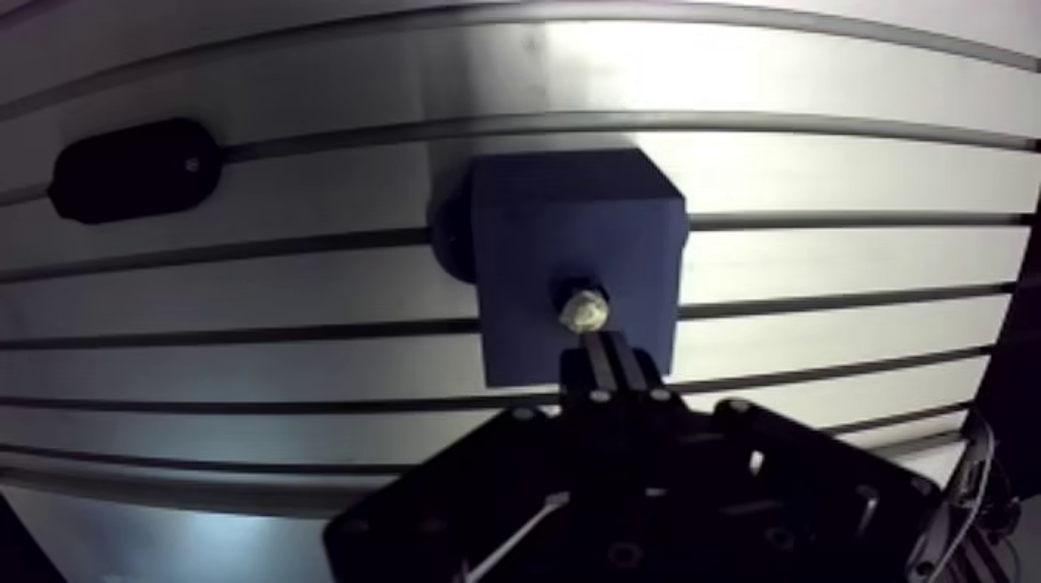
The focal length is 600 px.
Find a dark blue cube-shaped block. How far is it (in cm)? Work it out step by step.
Location: (580, 213)
Endpoints: (476, 272), (680, 258)
Size in pixels = √((680 − 476)² + (272 − 258)²) = 204 px
True size ≈ 7.3 cm
Depth = focal length × true size ÷ size in pixels = 600 × 7.3 ÷ 204 = 21.5 cm
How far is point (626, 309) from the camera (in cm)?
21.5
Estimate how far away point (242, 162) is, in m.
0.258
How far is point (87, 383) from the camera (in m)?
0.321
